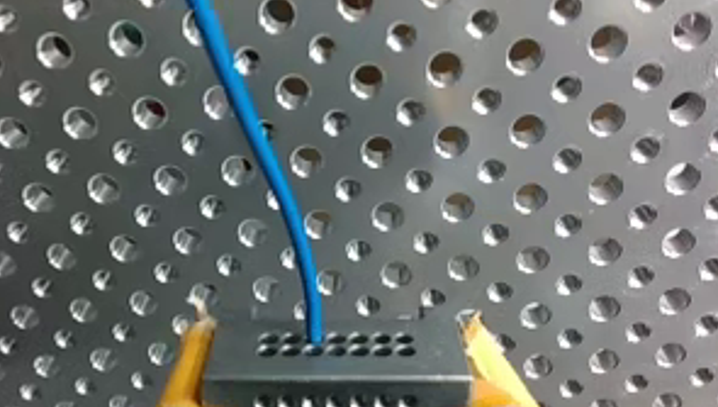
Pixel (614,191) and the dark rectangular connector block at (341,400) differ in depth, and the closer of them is the dark rectangular connector block at (341,400).
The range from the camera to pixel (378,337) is 12 cm.
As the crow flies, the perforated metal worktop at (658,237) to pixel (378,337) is 13 cm.
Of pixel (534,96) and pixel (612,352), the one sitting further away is pixel (612,352).
